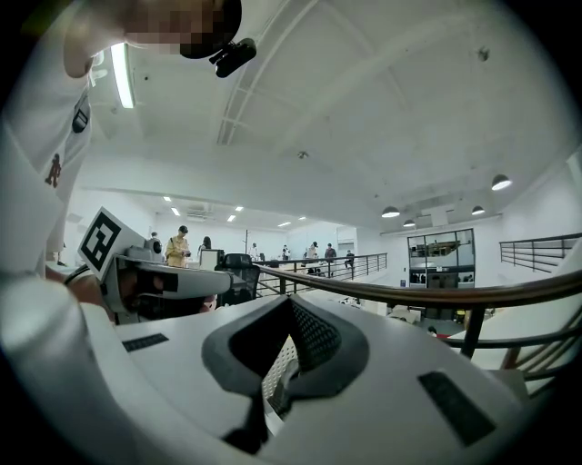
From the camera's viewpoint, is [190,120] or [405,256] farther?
[405,256]

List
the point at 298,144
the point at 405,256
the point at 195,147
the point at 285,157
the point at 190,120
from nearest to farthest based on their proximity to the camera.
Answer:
the point at 190,120
the point at 195,147
the point at 298,144
the point at 285,157
the point at 405,256

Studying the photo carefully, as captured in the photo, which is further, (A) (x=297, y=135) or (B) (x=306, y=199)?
(B) (x=306, y=199)

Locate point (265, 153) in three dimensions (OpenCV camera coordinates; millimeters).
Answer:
(-586, -1701, 2809)

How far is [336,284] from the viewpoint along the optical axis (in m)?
0.765

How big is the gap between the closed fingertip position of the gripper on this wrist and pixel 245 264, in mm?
1453

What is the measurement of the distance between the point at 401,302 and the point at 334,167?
3.527 metres

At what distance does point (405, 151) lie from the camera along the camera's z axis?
2.317 metres

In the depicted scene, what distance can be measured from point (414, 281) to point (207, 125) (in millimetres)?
9070

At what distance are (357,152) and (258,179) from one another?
91.75 inches

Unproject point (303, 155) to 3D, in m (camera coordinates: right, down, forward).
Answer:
(0.189, -1.246, 2.133)

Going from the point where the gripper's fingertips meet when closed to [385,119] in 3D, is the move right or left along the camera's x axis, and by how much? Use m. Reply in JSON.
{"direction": "right", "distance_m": 1.699}

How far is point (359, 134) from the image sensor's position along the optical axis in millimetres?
2257

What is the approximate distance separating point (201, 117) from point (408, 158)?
444.8 cm

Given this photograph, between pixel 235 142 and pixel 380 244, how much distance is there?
23.396 ft

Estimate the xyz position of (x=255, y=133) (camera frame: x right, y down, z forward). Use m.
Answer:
(-0.724, -1.874, 2.303)

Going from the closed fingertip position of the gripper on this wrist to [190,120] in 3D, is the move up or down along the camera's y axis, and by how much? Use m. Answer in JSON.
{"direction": "up", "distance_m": 1.975}

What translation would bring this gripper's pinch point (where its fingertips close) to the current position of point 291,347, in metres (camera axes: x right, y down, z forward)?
(0.005, 0.302, 0.226)

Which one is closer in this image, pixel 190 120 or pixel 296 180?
pixel 190 120

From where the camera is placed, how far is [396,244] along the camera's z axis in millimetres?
5782

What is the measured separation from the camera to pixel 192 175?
79.42 inches

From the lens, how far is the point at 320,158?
3062 millimetres

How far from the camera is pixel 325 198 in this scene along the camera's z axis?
3.764 m

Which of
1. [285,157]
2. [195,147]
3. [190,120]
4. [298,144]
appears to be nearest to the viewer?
[190,120]

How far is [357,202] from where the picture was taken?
15.232ft

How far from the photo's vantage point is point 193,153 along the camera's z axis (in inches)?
79.22

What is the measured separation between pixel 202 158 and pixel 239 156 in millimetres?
740
